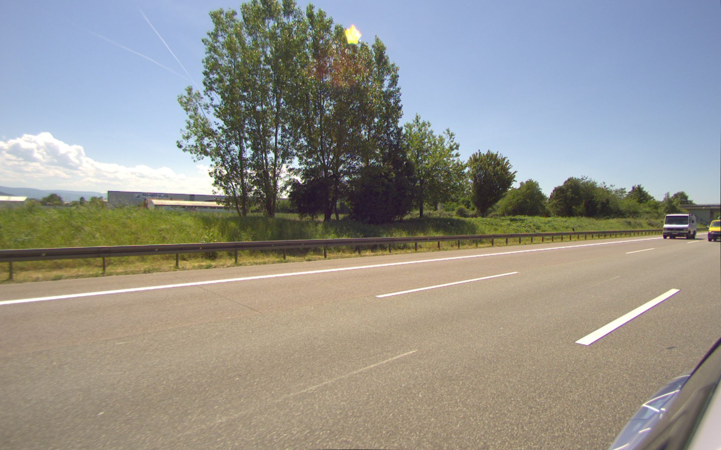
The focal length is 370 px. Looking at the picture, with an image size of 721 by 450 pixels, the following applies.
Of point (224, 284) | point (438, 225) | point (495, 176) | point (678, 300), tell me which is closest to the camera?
point (678, 300)

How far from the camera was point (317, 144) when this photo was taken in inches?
964

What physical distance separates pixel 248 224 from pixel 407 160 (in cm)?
1405

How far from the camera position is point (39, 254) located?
9.74m

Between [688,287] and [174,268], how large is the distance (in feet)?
44.4

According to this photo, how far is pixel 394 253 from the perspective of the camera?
17.5 m

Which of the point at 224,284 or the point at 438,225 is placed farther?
the point at 438,225

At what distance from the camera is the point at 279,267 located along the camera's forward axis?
477 inches

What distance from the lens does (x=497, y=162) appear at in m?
39.2

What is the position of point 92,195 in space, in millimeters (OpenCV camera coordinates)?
(-10929, -1006, 15486)

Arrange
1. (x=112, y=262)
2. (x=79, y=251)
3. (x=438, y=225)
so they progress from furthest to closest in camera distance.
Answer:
1. (x=438, y=225)
2. (x=112, y=262)
3. (x=79, y=251)

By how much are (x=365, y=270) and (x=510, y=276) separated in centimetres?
416

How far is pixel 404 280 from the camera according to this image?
9.45 metres

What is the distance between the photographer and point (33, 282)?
29.5ft

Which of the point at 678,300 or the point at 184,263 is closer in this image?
the point at 678,300

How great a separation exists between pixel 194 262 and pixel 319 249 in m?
6.09

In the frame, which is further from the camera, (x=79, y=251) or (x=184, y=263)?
(x=184, y=263)

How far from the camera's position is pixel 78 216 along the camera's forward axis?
47.0 ft

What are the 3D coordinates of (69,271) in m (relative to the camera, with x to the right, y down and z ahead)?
(-8.42, 1.45, 10.98)

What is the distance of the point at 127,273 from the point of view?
34.6 feet

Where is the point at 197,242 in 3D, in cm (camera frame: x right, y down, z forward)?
(-623, 84, 1467)

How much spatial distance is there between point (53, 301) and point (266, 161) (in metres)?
18.5

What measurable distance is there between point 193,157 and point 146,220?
26.6 ft
